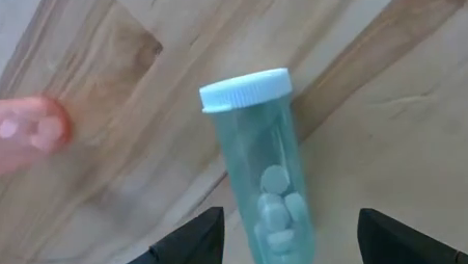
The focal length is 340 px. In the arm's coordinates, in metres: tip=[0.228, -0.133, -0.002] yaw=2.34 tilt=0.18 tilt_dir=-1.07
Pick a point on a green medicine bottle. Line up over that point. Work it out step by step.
Green medicine bottle: pixel (267, 174)
Going straight down, the gripper lands at: (299, 216)
Error right in the picture ~ -0.010 m
Error up in the picture ~ 0.015 m
Picture right, in the arm's axes = (cos(yaw), sin(yaw)) = (cos(2.34), sin(2.34)) = (-0.696, 0.718)
Picture up, in the arm's axes = (-sin(yaw), cos(yaw)) = (-0.718, -0.696)
Move = error right * picture right + error up * picture up = -0.010 * (-0.696, 0.718) + 0.015 * (-0.718, -0.696) = (-0.004, -0.018) m
New position = tip + move = (0.228, -0.133) + (-0.004, -0.018) = (0.224, -0.151) m
Length of the move = sqrt((-0.004)**2 + (-0.018)**2) = 0.018 m
Lined up to begin with (within 0.02 m)? 0.018 < 0.02, so yes
